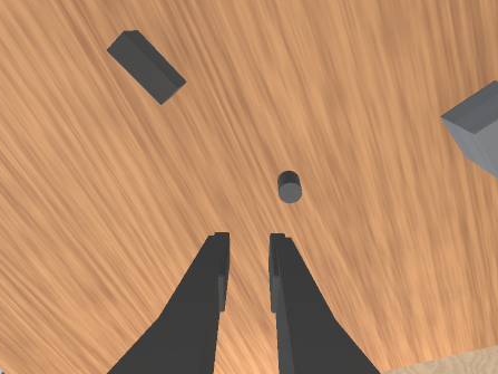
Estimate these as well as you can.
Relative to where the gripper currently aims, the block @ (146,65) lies 7.5 cm to the left and 6.3 cm up.
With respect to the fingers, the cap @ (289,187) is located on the right.
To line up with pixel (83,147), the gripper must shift left.
